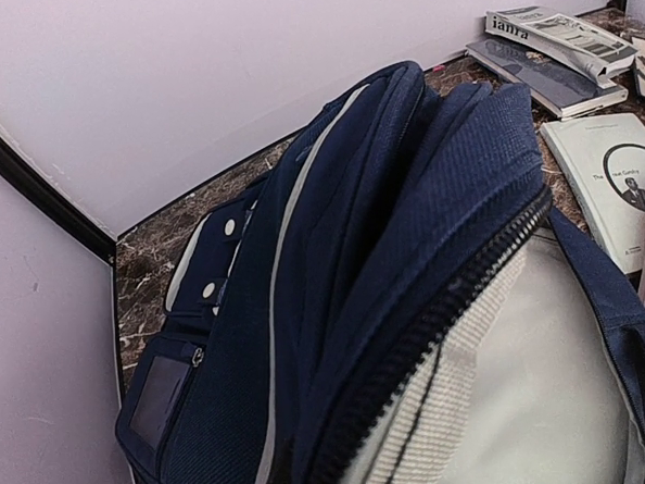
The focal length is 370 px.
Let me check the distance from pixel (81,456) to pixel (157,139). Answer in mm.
429 millimeters
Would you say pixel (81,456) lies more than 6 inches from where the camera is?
yes
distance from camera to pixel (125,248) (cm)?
52.9 centimeters
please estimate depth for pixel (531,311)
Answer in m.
0.240 meters
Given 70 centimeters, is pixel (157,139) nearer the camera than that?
yes
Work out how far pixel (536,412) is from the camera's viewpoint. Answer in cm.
20.5 centimeters
